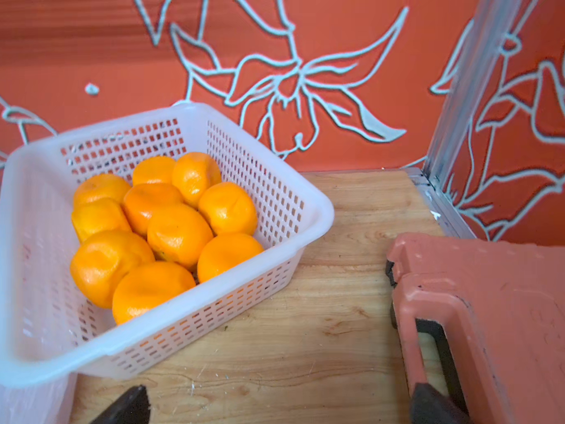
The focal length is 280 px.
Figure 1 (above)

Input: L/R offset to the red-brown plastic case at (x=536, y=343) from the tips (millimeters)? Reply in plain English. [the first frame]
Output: Close to 200 millimetres right.
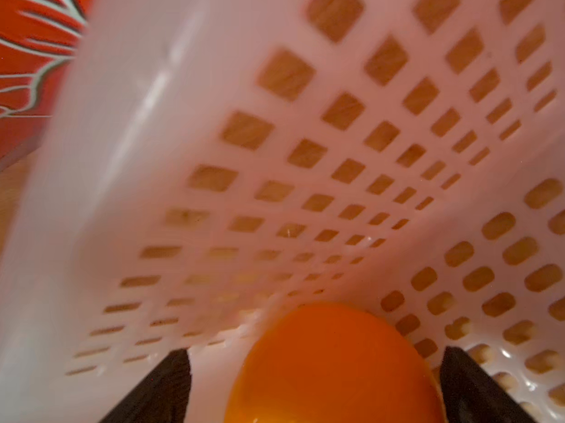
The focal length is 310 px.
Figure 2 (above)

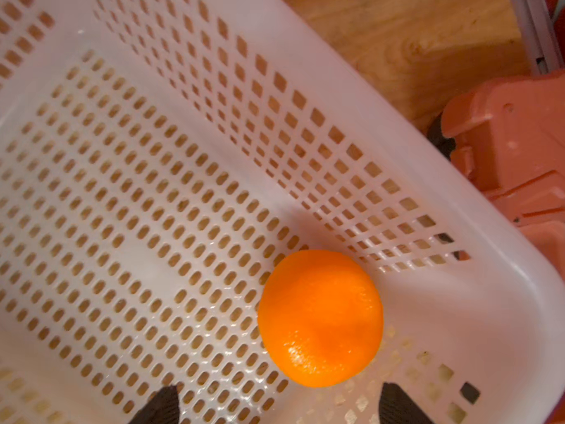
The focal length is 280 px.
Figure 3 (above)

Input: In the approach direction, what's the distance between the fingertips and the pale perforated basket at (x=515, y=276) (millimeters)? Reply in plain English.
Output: About 32 millimetres.
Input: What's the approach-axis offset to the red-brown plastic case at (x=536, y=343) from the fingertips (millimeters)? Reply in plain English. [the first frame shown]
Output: 101 millimetres along the approach axis.
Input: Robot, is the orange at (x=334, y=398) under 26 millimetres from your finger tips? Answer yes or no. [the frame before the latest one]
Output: Yes.
